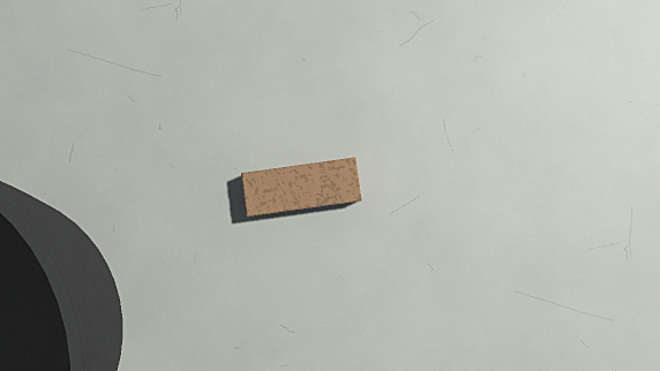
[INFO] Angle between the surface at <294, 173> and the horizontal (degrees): 1°
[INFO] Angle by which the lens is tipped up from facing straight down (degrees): 2°
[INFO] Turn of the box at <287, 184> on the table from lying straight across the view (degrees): 8°
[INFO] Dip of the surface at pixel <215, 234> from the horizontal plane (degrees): 0°
